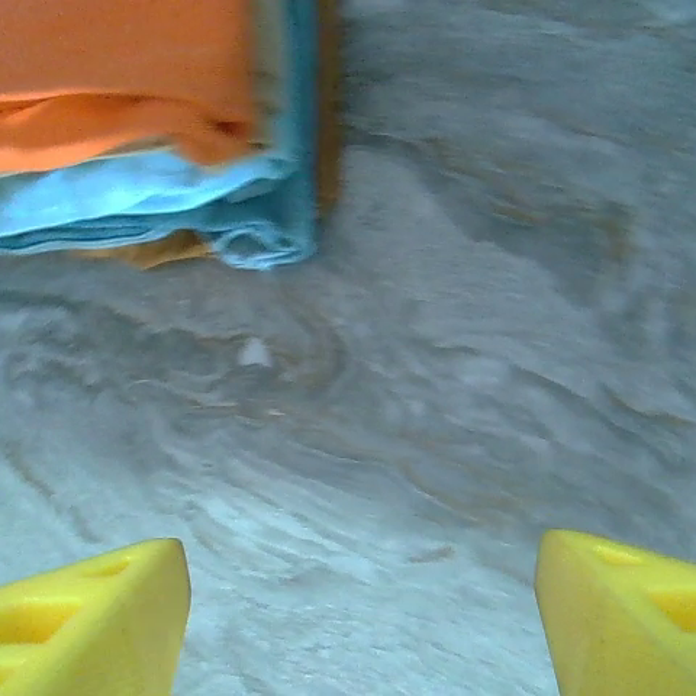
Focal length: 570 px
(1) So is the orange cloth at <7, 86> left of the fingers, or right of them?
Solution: left
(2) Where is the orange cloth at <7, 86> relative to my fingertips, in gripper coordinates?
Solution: 14.5 cm left, 7.1 cm up, 18.8 cm forward
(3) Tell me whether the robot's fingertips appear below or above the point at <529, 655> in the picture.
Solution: above
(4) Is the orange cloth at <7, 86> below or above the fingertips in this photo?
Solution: above
